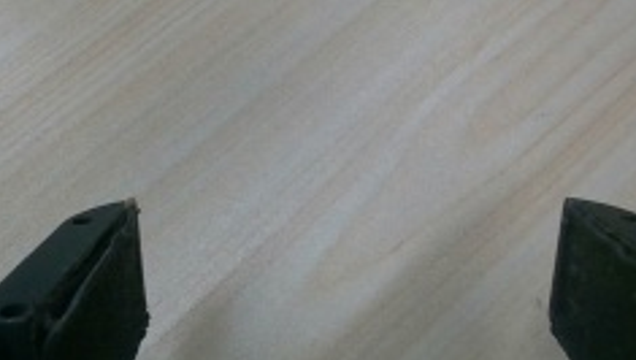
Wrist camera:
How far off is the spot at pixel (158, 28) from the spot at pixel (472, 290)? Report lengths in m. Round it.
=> ~0.10 m
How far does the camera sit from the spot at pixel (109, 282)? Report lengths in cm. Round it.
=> ~8 cm
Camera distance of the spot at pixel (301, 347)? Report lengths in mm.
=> ~118 mm
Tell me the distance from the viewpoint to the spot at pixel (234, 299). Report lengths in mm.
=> ~122 mm
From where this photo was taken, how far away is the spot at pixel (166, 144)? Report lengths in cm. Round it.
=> ~14 cm
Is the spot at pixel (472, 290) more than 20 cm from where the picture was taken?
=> No
